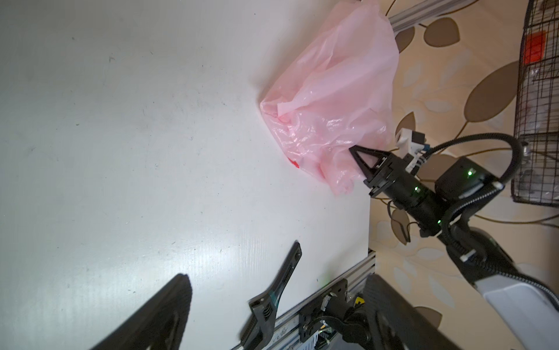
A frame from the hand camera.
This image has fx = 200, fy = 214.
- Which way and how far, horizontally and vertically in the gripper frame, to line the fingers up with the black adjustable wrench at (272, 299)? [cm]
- 1.2cm left / 27.0cm down
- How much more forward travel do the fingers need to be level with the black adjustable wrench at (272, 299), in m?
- 0.162m
